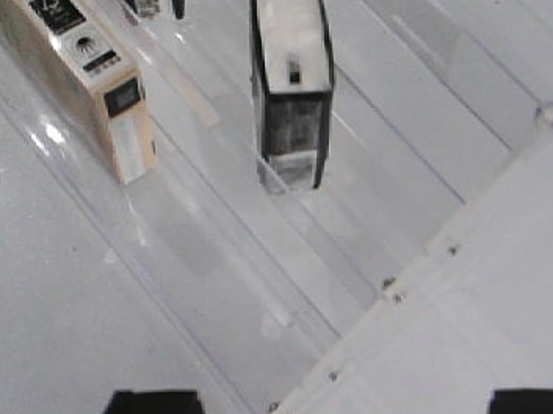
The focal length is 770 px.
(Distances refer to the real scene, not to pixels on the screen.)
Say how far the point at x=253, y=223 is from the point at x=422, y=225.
9.0cm.
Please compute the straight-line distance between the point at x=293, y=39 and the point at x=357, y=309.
16.2cm.
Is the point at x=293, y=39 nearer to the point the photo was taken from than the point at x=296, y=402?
Yes.
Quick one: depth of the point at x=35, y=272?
38.4cm.
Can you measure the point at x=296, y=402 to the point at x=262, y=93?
16.0cm.
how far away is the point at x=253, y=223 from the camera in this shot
40.0cm.
